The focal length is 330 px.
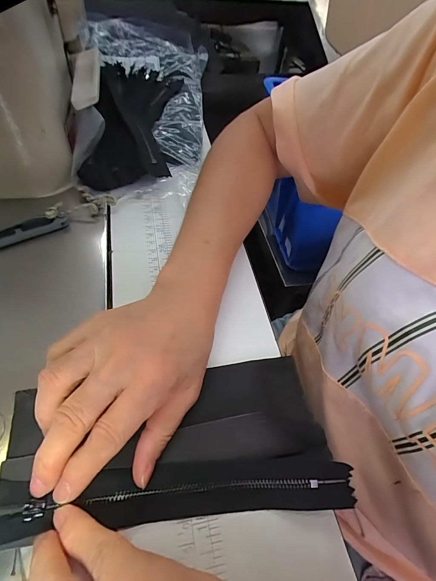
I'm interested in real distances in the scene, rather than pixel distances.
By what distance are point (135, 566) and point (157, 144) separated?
1.140 feet

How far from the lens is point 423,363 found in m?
0.181

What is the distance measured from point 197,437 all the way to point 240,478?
33 millimetres

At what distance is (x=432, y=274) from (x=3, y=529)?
259 mm

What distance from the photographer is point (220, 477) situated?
0.607ft

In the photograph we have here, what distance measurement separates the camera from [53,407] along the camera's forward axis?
172 mm

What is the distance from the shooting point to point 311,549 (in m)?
0.175

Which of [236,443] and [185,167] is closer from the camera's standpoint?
[236,443]

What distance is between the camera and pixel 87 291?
1.041 ft

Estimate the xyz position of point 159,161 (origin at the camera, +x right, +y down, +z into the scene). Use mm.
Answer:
(-60, -134, 338)

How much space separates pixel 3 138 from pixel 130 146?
0.110 metres

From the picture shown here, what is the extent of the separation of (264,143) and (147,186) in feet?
0.394

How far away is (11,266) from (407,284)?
0.299 m

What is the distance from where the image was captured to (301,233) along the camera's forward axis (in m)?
0.600

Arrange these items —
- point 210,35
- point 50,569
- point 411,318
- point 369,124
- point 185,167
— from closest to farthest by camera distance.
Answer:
point 50,569
point 411,318
point 369,124
point 185,167
point 210,35

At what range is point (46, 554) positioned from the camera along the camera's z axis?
0.143 m

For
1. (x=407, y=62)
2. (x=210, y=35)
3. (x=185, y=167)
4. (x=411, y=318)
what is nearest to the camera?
(x=411, y=318)

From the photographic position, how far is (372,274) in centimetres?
20.9

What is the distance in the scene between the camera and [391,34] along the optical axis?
0.717 feet

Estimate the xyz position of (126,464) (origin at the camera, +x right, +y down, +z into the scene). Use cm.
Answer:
(-5.3, 10.0, 18.8)

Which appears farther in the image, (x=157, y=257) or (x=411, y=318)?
(x=157, y=257)

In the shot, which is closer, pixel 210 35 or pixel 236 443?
pixel 236 443

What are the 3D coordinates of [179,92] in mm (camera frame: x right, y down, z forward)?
(-49, -250, 411)
